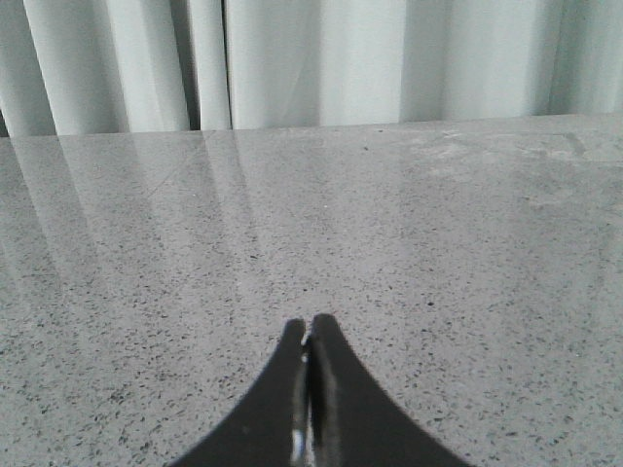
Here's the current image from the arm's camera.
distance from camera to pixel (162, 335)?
roughly 263 mm

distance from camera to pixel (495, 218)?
roughly 369 mm

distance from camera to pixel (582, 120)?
roughly 601 mm

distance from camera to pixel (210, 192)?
roughly 459 mm

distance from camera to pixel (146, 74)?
roughly 643 mm

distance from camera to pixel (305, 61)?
roughly 634 mm

